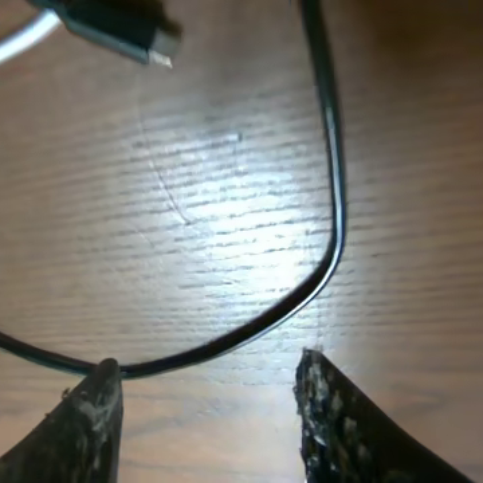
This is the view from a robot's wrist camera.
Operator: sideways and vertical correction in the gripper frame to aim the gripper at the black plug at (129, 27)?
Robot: Left: 18 millimetres, up: 74 millimetres
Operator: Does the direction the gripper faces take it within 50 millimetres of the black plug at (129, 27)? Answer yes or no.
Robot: No
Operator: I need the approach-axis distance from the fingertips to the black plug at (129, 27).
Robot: 47 millimetres
